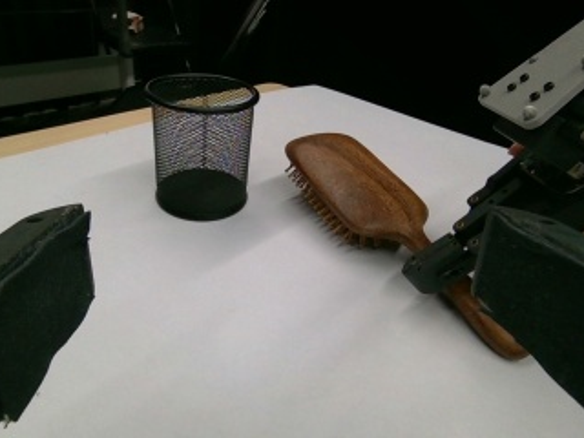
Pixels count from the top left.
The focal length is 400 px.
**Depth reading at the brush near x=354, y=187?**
That's 325 mm.

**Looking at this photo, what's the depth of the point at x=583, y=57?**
Maybe 201 mm.

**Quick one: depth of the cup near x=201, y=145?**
The depth is 292 mm.

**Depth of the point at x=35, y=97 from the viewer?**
It's 1485 mm away.

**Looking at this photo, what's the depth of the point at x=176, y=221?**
The depth is 327 mm.

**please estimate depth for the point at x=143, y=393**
The depth is 200 mm.

